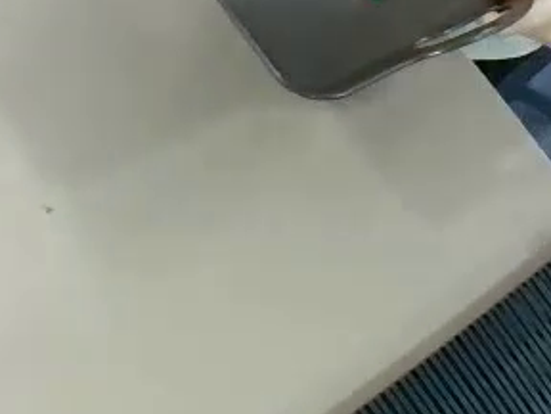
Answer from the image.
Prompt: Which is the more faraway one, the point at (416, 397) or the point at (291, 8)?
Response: the point at (416, 397)

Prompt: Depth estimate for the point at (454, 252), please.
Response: 58.7 cm

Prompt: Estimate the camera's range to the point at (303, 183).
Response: 59.5 cm

